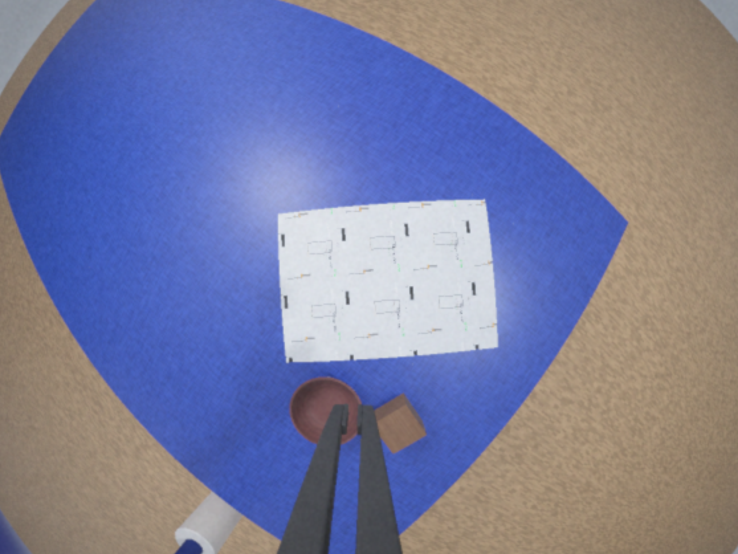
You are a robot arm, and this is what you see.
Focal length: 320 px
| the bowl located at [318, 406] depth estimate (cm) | 42 |
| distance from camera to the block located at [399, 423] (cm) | 37 |
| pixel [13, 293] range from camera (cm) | 115 |
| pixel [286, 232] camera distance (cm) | 44 |
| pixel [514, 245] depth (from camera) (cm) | 43 |
